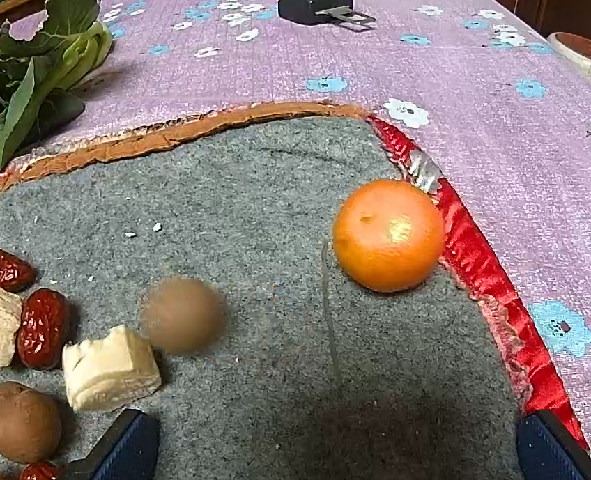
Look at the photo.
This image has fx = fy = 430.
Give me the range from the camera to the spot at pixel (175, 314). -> 11.6 cm, roughly.
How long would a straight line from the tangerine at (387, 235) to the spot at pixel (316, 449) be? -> Looks like 6.2 cm.
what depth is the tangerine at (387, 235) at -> The camera is 11.8 cm from the tangerine at (387, 235).
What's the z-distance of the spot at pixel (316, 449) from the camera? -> Depth: 10.2 cm.
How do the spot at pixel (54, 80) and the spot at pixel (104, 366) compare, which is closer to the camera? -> The spot at pixel (104, 366) is nearer the lens.
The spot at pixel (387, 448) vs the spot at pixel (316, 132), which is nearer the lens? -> The nearer one is the spot at pixel (387, 448).
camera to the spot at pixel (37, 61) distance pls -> Roughly 19.5 cm from the viewpoint.
